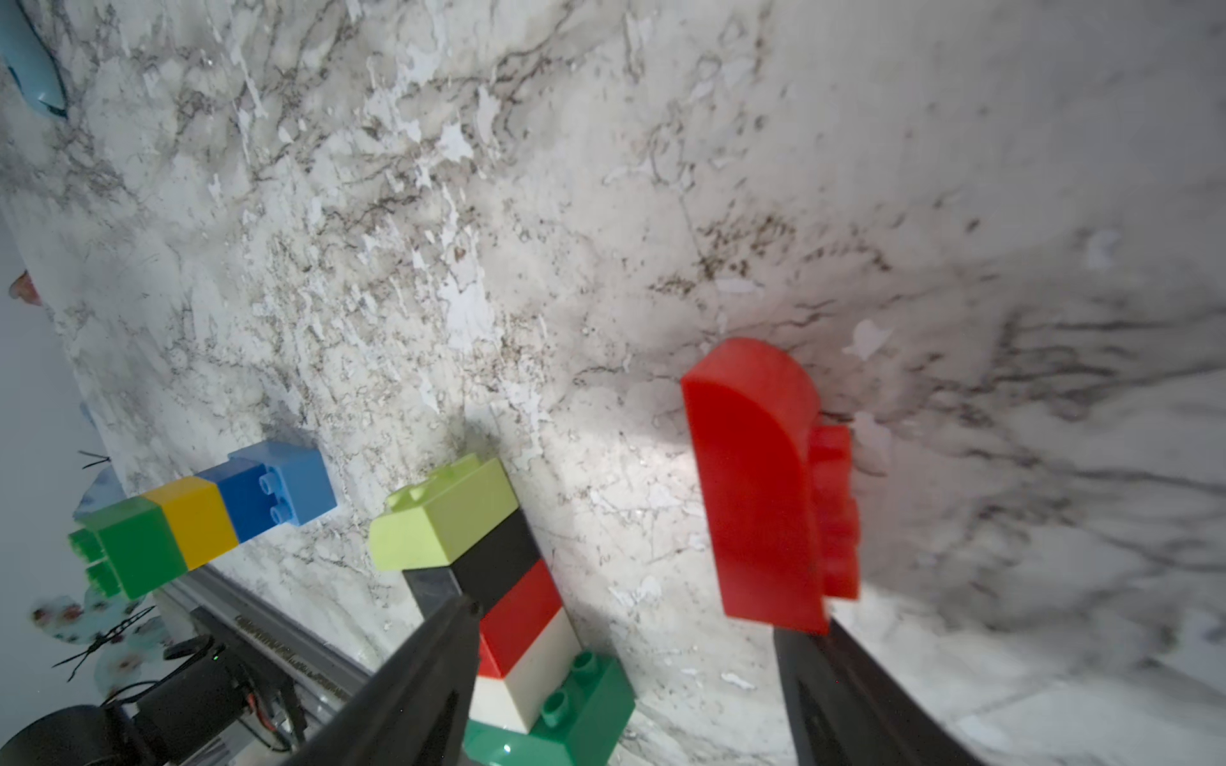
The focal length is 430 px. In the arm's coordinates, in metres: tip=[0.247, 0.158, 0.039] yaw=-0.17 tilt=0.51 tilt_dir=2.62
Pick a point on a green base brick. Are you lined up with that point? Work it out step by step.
Green base brick: at (585, 711)
Going straight down, the gripper lands at: (677, 532)
Error right in the image ≈ -0.021 m
Error up in the image ≈ -0.057 m
Image right, in the arm's axes = (cos(yaw), sin(yaw)) = (cos(-0.17), sin(-0.17)) = (0.986, -0.169)
Image up, in the arm's axes = (-sin(yaw), cos(yaw)) = (0.169, 0.986)
Move = error right × image right + error up × image up = -0.021 × (0.986, -0.169) + (-0.057) × (0.169, 0.986) = (-0.030, -0.053) m
New position = tip + move = (0.247, 0.158) + (-0.030, -0.053) = (0.217, 0.105) m
Length of the move = √((-0.030)² + (-0.053)²) = 0.061 m
Lined up (within 0.02 m)? 0.061 ≥ 0.02, so no
